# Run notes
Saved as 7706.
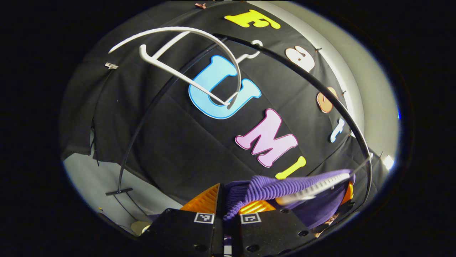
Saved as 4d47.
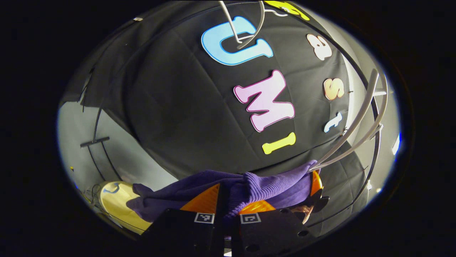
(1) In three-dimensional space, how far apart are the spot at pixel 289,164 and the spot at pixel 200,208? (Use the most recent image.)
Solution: 106.7 centimetres
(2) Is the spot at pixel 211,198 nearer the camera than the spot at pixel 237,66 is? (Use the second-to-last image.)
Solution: Yes
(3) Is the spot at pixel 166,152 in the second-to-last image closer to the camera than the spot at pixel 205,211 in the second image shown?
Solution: No
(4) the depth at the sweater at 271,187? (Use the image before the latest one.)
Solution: 10.4 centimetres
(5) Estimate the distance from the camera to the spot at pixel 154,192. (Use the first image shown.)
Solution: 77.6 centimetres
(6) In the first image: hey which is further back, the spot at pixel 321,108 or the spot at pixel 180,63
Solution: The spot at pixel 321,108
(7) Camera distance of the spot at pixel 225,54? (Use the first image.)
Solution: 45.6 centimetres
